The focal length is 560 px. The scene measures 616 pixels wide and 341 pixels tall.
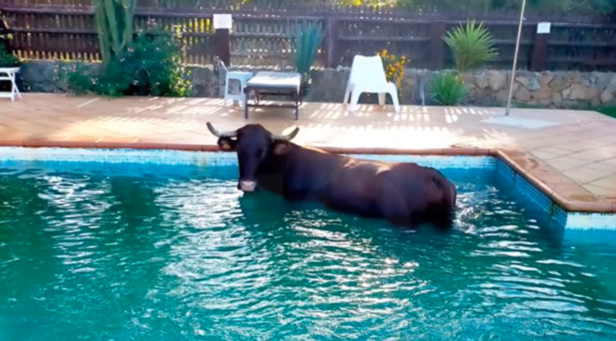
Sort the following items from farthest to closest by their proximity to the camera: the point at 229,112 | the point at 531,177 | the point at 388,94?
the point at 388,94 → the point at 229,112 → the point at 531,177

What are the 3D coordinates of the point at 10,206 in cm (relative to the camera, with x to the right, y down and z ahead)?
(-247, 30, 462)

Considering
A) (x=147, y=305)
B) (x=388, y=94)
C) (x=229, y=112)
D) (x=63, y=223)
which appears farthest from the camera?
(x=388, y=94)

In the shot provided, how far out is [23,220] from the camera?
432 cm

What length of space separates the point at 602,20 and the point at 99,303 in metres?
10.2

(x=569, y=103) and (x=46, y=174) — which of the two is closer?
(x=46, y=174)

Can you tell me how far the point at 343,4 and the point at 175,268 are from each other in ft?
34.8

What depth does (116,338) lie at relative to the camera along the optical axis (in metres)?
2.90

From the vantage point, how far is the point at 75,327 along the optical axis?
298 centimetres

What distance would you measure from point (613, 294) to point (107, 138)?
4977 millimetres

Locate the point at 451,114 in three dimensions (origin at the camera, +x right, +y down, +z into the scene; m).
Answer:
(2.11, -0.83, 8.23)

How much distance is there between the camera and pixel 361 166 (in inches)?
176

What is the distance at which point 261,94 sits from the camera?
838cm

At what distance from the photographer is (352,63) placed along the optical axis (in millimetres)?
9078

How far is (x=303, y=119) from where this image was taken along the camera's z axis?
7.49 meters

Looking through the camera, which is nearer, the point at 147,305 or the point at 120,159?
the point at 147,305

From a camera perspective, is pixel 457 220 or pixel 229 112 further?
pixel 229 112

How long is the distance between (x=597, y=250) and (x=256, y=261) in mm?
2502

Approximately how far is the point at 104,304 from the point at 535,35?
9.31 metres

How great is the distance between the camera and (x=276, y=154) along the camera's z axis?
467cm

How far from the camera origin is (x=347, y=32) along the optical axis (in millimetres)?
10078

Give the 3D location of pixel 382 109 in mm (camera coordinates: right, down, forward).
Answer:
(1141, -940, 8555)

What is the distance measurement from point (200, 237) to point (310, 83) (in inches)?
230
